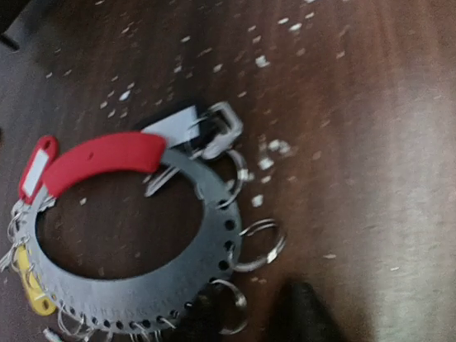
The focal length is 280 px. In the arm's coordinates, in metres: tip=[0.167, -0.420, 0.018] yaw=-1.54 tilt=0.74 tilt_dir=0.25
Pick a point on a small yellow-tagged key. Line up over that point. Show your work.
Small yellow-tagged key: pixel (42, 305)
Spot straight below the gripper: (261, 290)
Gap right in the picture ≈ -0.135 m
Gap up in the picture ≈ -0.032 m
Picture right, in the arm's axes = (cos(yaw), sin(yaw)) = (cos(-1.54), sin(-1.54)) = (0.031, -1.000)
Picture up, in the arm's axes = (-sin(yaw), cos(yaw)) = (1.000, 0.031)
Move = gap right × picture right + gap up × picture up = -0.135 × (0.031, -1.000) + (-0.032) × (1.000, 0.031) = (-0.036, 0.134) m
New position = tip + move = (0.167, -0.420) + (-0.036, 0.134) = (0.131, -0.286) m
Length of the move = √((-0.036)² + 0.134²) = 0.139 m
Lined up before moving (within 0.02 m)? 0.139 ≥ 0.02, so no
